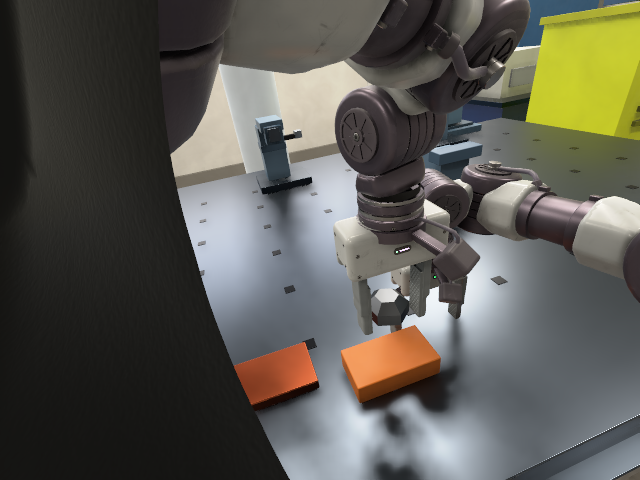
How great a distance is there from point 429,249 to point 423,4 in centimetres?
18.7

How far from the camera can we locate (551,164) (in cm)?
107.3

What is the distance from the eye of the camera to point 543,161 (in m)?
1.105

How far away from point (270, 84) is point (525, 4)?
1794 mm

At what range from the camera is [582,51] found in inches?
71.92

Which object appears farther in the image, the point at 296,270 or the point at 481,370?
the point at 296,270

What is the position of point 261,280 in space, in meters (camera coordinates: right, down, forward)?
(-0.135, 0.094, 0.720)

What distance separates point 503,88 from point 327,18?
327.3cm

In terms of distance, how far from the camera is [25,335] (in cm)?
3.3

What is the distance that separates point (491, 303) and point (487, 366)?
142 millimetres

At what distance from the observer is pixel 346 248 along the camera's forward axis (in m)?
0.292

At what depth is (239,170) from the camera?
406.5cm

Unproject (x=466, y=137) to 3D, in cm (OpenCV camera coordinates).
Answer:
(69.6, -48.7, 147.7)

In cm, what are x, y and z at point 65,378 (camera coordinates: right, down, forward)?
(-2.4, 1.3, 2.9)

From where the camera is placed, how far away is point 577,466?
0.395m

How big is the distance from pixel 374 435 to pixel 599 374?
0.325 meters

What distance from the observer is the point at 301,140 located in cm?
421.7

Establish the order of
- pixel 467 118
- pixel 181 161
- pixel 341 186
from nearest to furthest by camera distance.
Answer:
pixel 341 186 < pixel 467 118 < pixel 181 161

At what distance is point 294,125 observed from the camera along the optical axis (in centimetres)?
410.0

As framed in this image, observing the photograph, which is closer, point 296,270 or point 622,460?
point 622,460

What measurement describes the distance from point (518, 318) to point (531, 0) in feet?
13.635

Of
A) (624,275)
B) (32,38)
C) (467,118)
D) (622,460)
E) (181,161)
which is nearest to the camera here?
(32,38)

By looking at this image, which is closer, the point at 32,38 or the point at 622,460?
the point at 32,38
